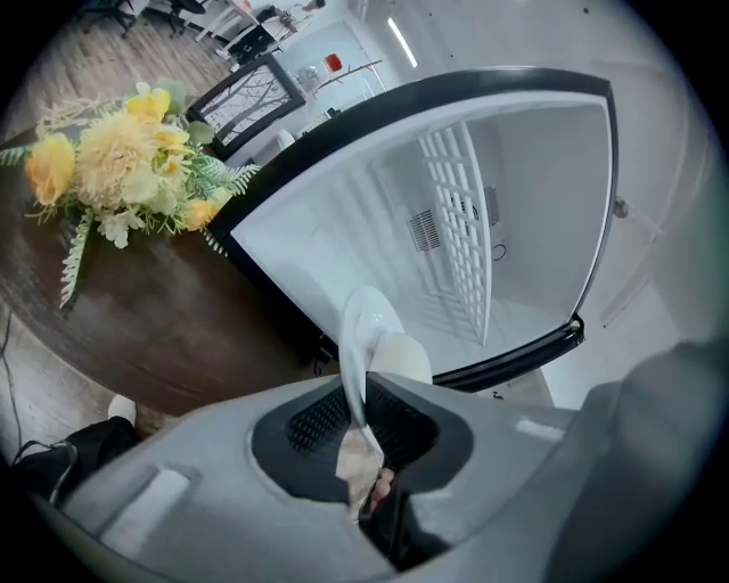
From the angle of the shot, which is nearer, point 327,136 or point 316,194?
point 327,136

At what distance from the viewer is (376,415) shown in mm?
93

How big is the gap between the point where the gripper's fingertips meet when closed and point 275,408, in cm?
6.7

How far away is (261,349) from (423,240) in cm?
35.2

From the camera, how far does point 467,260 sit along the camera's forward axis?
232 mm

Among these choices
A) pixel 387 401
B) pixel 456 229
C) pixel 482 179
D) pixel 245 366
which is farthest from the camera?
pixel 482 179

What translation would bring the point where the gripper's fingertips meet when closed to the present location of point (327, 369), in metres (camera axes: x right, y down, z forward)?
(-0.065, 0.076, 0.154)

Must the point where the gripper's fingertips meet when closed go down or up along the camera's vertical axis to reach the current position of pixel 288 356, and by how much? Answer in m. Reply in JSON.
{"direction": "down", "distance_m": 0.033}

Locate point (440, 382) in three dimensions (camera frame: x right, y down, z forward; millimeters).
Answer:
(155, 183, 302)

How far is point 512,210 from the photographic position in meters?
0.285

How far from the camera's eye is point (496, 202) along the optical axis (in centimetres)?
28.6

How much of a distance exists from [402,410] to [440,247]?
1.200 ft

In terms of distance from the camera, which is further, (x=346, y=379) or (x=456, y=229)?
(x=456, y=229)

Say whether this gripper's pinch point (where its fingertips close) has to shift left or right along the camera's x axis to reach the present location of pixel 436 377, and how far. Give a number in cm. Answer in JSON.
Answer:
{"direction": "right", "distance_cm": 14.2}

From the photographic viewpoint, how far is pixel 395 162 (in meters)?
0.256

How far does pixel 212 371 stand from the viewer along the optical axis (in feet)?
0.378

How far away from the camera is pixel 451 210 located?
0.212 meters

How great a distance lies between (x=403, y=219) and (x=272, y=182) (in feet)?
0.892

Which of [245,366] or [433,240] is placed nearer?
[245,366]

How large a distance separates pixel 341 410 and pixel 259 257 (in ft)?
0.491

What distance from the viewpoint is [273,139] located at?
0.736ft

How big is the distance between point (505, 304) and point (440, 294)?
0.159 metres

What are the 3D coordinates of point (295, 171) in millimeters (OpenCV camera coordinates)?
(-47, -85, 103)

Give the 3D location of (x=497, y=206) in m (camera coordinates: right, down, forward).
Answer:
(0.289, -0.180, 0.292)

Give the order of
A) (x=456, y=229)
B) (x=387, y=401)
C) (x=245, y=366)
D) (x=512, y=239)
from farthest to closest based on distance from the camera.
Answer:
1. (x=512, y=239)
2. (x=456, y=229)
3. (x=245, y=366)
4. (x=387, y=401)

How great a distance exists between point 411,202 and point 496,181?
0.608ft

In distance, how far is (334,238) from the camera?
334 millimetres
